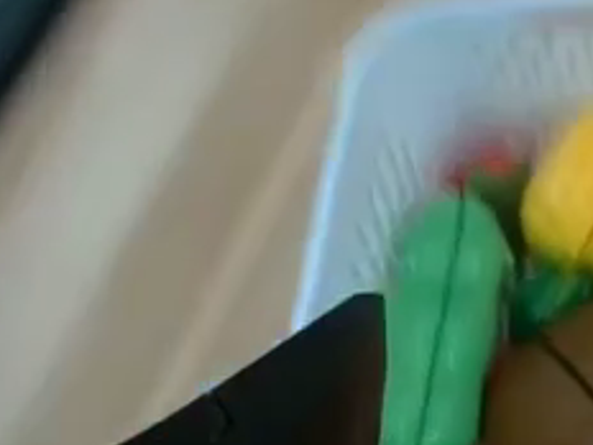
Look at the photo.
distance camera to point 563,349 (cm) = 20.5
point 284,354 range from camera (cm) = 9.0
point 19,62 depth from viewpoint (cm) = 41.0
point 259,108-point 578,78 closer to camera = point 578,78
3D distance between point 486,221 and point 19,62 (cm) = 26.7
